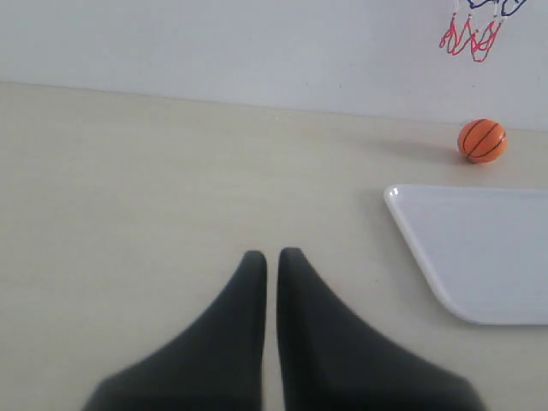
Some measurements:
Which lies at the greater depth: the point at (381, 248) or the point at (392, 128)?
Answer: That would be the point at (392, 128).
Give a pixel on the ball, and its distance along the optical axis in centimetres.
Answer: (482, 139), 57.6 centimeters
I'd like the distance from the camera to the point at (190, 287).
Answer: It's roughly 35.7 centimeters from the lens.
